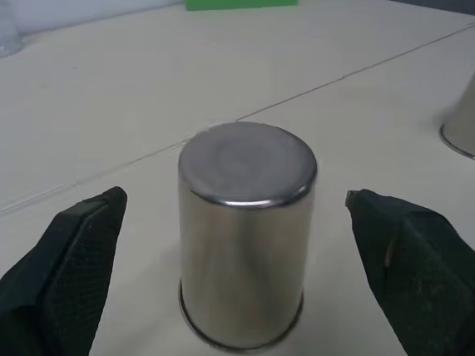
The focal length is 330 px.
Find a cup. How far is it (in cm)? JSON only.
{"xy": [246, 230], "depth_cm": 10.1}
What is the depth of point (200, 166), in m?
0.11
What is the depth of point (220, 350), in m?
0.14
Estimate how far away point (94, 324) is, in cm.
7.5
